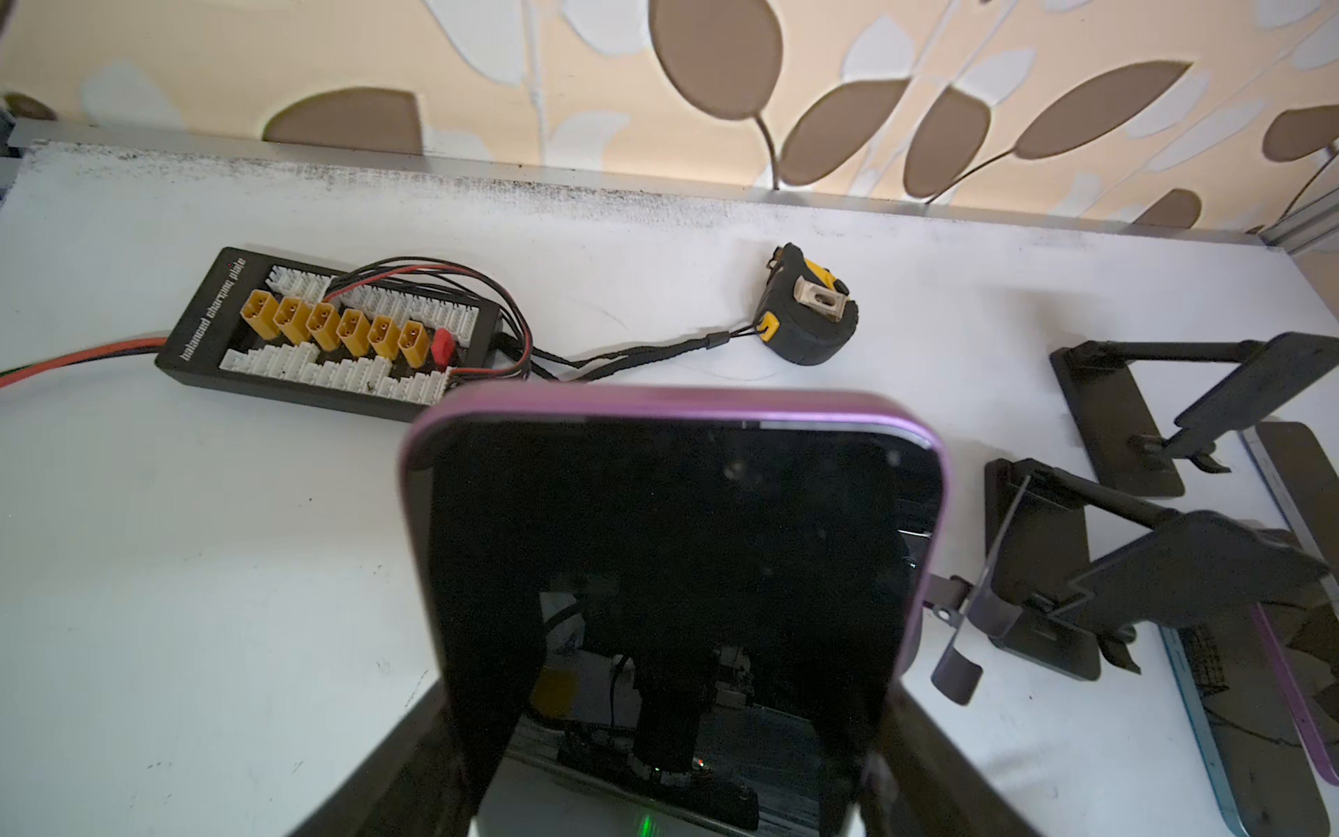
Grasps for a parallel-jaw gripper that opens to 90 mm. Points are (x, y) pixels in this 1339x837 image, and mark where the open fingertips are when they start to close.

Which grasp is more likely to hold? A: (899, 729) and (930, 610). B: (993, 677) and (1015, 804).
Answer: A

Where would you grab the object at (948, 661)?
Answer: [[909, 610], [925, 729]]

